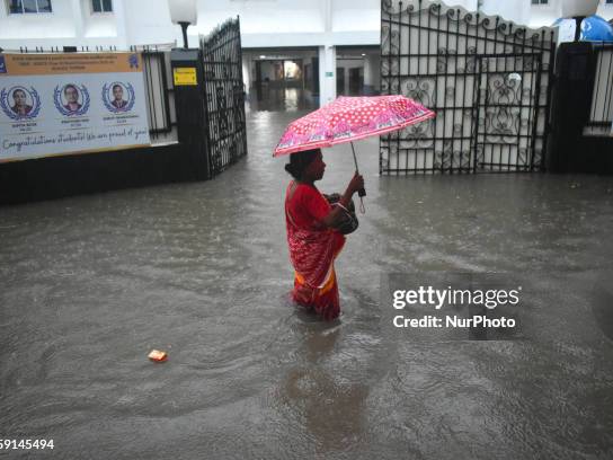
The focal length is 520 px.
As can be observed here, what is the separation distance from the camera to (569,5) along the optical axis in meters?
8.61

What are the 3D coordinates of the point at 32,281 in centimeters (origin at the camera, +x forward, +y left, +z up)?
(530, 277, -52)

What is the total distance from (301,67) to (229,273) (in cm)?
3513

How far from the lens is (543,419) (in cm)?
300

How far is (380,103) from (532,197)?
17.5 ft

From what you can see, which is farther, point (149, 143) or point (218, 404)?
point (149, 143)

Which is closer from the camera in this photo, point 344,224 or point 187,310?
point 344,224

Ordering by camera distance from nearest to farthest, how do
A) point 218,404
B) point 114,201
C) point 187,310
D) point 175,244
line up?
1. point 218,404
2. point 187,310
3. point 175,244
4. point 114,201

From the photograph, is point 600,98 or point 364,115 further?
point 600,98

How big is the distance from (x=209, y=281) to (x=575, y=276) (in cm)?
358

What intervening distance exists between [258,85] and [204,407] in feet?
115

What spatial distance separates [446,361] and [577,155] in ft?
24.6

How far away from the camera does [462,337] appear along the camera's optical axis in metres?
3.96

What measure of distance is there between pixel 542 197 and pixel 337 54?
77.3 feet

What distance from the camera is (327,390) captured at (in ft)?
11.1

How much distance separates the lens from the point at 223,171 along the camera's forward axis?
10602 millimetres

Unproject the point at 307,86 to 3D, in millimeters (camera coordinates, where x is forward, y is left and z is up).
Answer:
(37007, -47, 10279)

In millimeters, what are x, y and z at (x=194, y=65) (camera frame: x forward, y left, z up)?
(9084, 1957, 2866)

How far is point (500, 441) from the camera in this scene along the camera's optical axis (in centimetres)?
284

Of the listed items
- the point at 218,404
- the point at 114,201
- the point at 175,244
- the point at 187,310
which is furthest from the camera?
the point at 114,201

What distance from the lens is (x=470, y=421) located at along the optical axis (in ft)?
9.89

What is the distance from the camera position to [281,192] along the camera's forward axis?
29.1 feet

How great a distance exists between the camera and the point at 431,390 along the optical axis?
3323 mm
